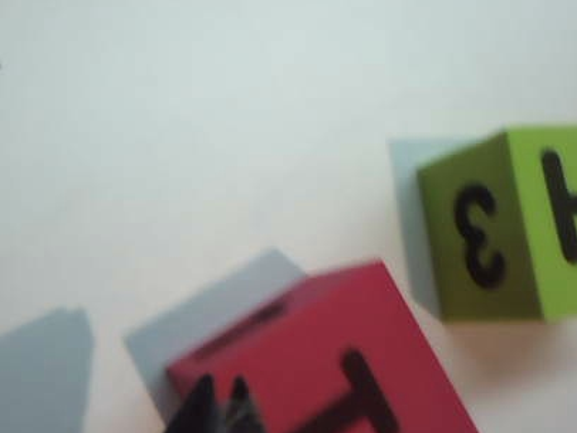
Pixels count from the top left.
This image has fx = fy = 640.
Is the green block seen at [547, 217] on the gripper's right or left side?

Right.

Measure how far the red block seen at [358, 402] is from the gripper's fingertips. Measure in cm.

5.5 cm.

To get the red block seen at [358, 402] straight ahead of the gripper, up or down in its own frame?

Down.

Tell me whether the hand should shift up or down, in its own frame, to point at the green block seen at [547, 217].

Down.

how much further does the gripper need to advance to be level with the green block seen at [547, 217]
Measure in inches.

3.1 in.

